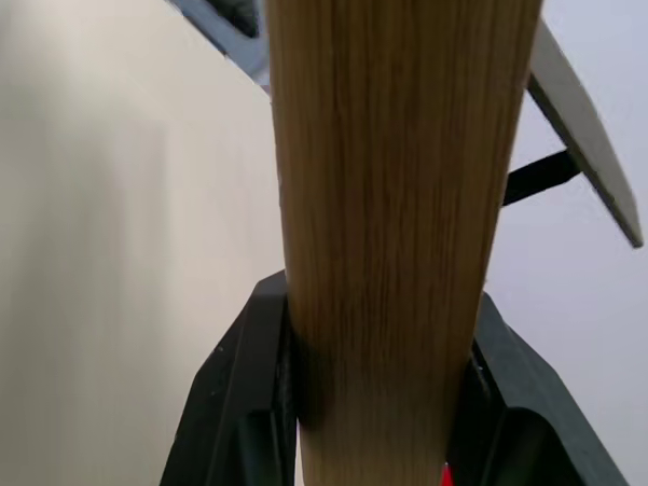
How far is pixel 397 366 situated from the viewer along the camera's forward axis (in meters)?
0.066

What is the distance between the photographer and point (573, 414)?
0.059 meters

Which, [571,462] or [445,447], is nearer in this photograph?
[571,462]

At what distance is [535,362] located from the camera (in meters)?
0.064

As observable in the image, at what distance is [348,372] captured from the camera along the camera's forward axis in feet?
0.220

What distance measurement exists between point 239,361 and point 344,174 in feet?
0.103

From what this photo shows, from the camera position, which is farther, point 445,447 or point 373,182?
point 445,447

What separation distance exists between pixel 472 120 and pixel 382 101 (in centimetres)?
1.1

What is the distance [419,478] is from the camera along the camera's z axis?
8.0 centimetres

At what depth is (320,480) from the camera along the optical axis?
83mm

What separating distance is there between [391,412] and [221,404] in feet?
0.094

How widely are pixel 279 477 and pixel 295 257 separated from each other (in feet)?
0.107

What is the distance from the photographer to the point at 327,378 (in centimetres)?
6.8

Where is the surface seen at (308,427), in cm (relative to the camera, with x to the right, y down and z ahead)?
(-0.3, 3.3, 7.7)

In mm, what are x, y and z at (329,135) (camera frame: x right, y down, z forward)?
(1, -13, 53)

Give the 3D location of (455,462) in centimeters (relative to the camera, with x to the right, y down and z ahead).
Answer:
(2.2, 3.8, 7.3)

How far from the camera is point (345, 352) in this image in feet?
0.214

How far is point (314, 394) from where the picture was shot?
71mm

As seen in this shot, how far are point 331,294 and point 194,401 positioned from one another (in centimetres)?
2.5
